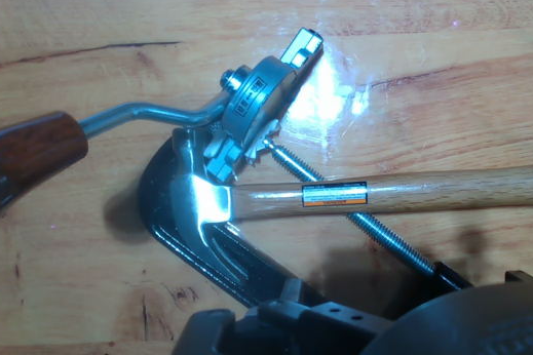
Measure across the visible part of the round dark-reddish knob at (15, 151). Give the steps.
True size ≈ 3.1 cm
Edge pixels: (0, 129), (38, 183)
Apparent size = √((38 − 0)² + (183 − 129)²) = 66 px
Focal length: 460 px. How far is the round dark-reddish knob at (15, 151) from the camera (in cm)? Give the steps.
Distance from the camera = focal length × true size / apparent size = 460 × 3.1 / 66 = 21.6 cm
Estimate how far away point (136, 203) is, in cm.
42.6
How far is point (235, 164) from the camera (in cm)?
39.0
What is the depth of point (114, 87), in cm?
42.3
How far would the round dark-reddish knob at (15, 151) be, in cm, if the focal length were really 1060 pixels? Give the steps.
Distance from the camera = focal length × true size / apparent size = 1060 × 3.1 / 66 = 49.8 cm
